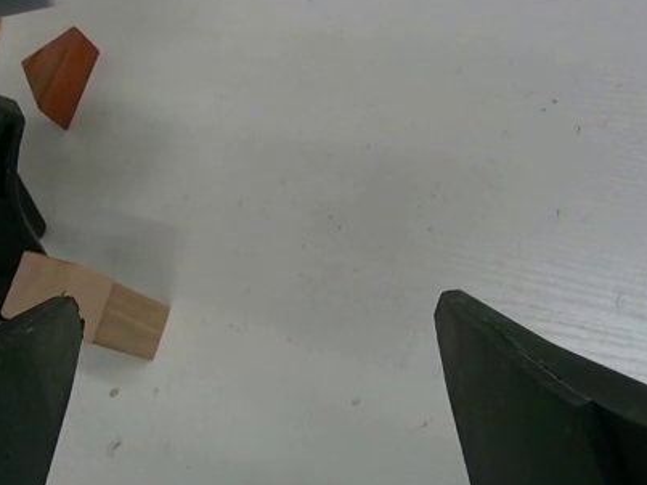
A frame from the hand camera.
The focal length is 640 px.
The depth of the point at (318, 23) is 14.6 inches.
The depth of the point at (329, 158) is 13.5 inches.
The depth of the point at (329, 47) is 14.4 inches.
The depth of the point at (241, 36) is 15.1 inches.
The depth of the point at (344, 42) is 14.3 inches.
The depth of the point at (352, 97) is 13.8 inches.
